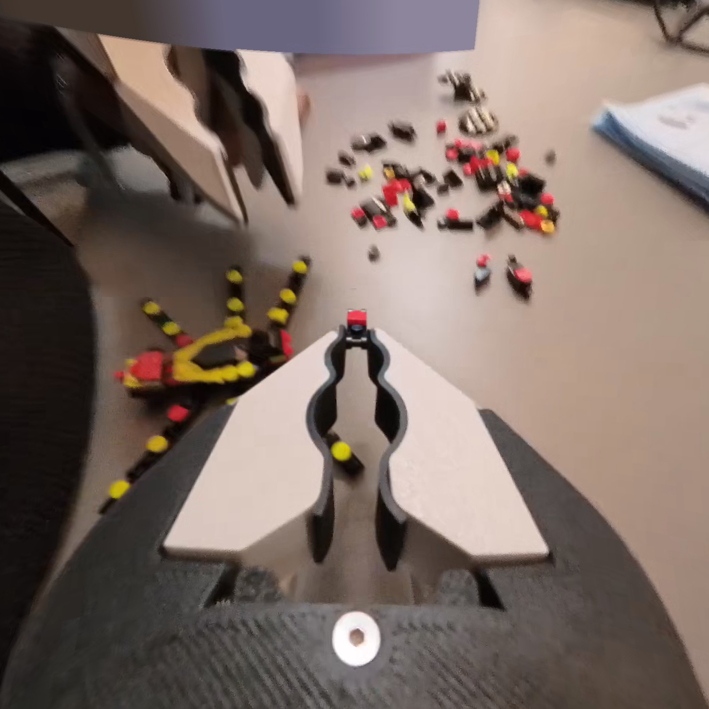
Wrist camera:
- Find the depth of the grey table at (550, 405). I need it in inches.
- ~7.4 in.
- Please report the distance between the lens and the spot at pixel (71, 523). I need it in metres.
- ~0.184 m.
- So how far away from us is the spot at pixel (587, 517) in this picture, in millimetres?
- ~68 mm.
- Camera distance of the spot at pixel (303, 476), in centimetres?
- ~7.6 cm.
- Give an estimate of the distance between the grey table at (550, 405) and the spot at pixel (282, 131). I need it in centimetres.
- ~16.6 cm.
